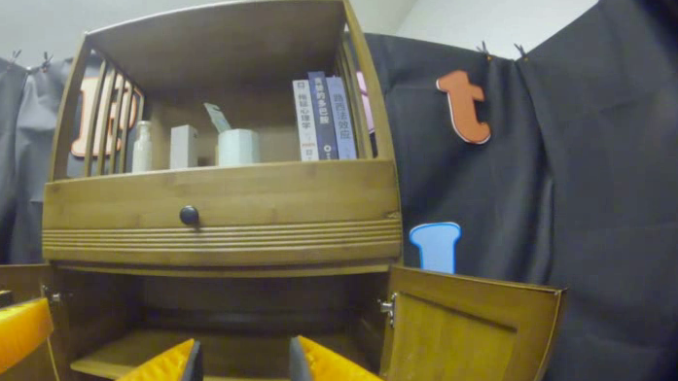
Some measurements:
Query: What is the depth value of the spot at [276, 32], in m? Tell me briefly.
Result: I'd say 0.625 m.
Query: depth from camera for the spot at [197, 66]
Give it in m. Tell me briefly.
Result: About 0.700 m from the camera.
Query: In terms of depth, which comes first from the camera: the spot at [153, 372] or the spot at [258, 240]? Tell me briefly.
Result: Looks like the spot at [153, 372].
